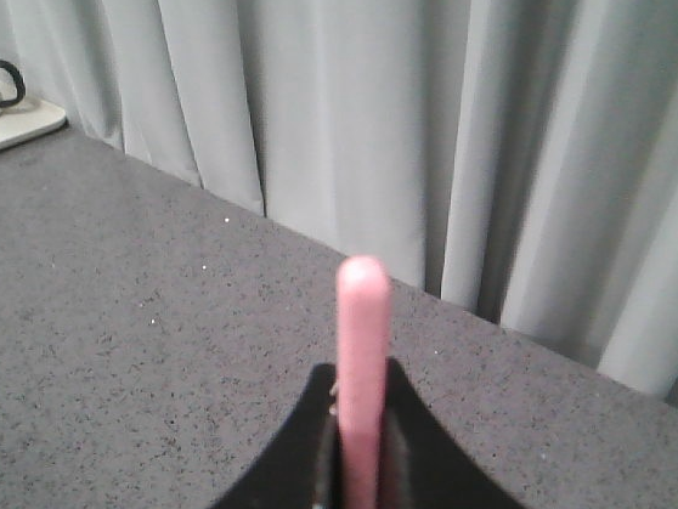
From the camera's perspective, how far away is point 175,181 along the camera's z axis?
2.282ft

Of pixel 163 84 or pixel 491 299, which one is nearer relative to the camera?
pixel 491 299

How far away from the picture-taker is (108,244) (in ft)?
1.96

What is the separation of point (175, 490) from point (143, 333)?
0.15 meters

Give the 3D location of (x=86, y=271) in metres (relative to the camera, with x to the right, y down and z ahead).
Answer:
(-0.233, 0.016, 0.563)

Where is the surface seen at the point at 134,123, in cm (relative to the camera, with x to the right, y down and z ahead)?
(-23.7, -15.2, 69.9)

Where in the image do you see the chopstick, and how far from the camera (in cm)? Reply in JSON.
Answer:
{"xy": [365, 307], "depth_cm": 8.3}

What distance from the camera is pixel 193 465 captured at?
0.40 meters

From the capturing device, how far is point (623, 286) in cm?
46.6

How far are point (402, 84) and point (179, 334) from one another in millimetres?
271

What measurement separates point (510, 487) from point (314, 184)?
31.9 centimetres

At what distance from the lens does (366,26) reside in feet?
1.46

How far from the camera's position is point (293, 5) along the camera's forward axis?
49.6 cm

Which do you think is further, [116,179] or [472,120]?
[116,179]

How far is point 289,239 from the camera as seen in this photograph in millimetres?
610

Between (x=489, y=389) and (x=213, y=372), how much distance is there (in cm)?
21.4

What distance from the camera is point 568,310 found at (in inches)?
20.10

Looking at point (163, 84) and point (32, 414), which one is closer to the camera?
point (32, 414)
